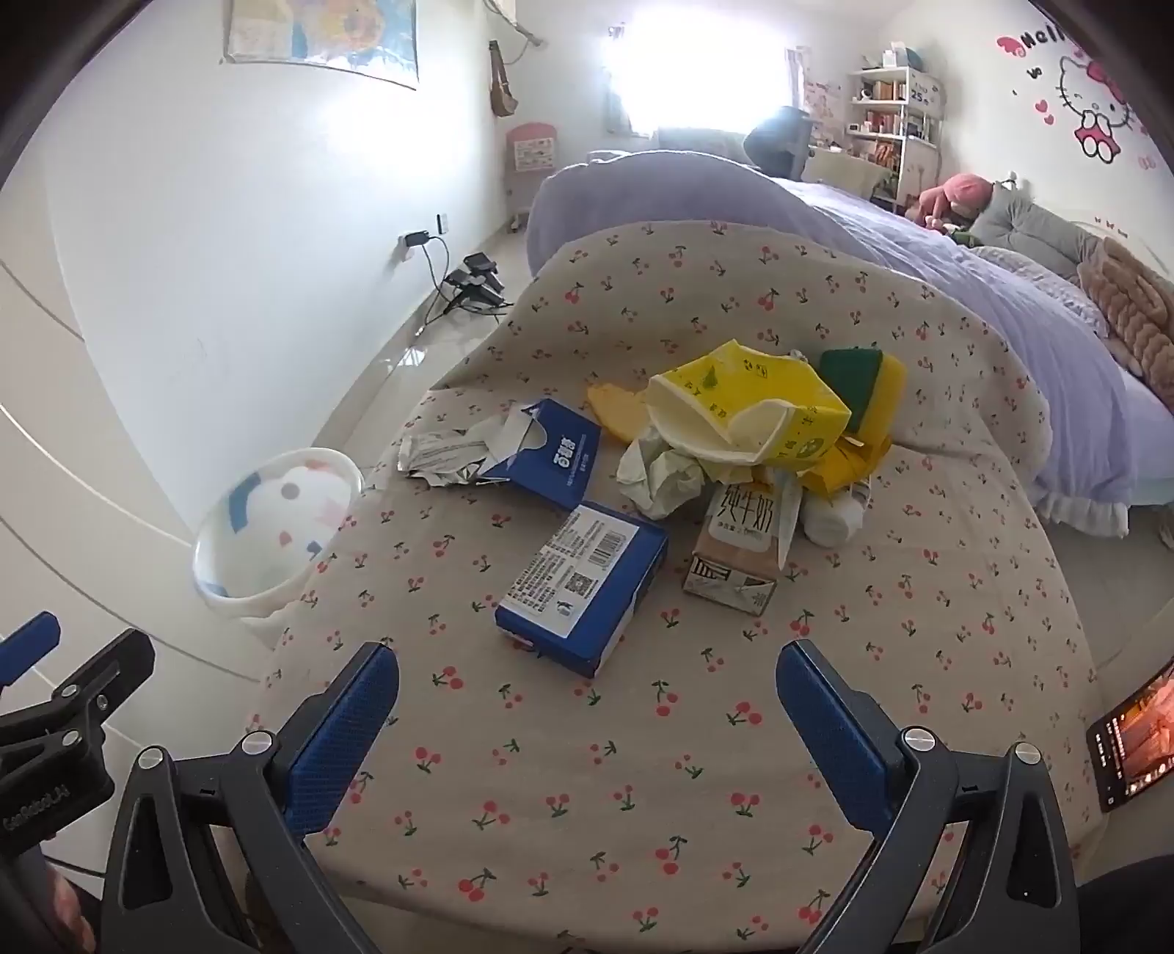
How wide does the hand have to open to take the blue box seen at (572, 604)?
1. 43 millimeters 2. 31 millimeters 3. 60 millimeters
3

Let me check the distance from the floral cloth seen at (654, 806) to the blue box seen at (572, 604).
1. 106 millimeters 2. 15 millimeters 3. 55 millimeters 4. 28 millimeters
1

